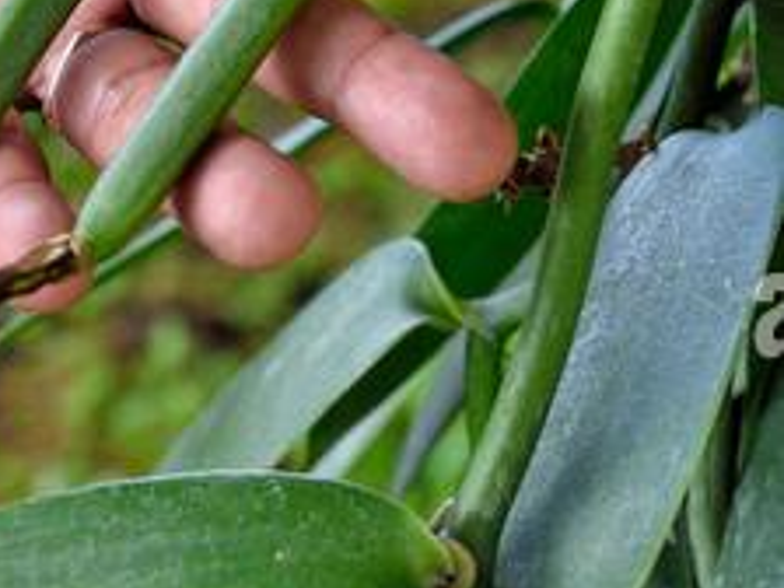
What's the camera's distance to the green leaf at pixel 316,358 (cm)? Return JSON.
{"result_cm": 59.4}

